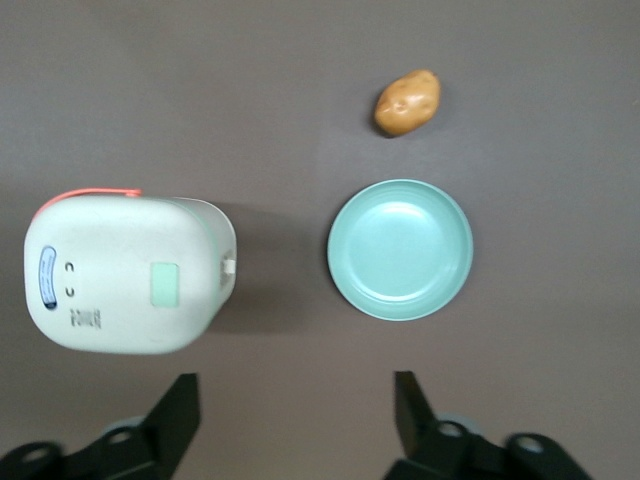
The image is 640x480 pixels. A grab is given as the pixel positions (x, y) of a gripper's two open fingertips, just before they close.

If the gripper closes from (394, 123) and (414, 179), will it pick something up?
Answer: No

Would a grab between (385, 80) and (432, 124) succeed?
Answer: Yes

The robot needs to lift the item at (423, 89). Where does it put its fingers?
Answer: [[390, 76], [423, 134]]

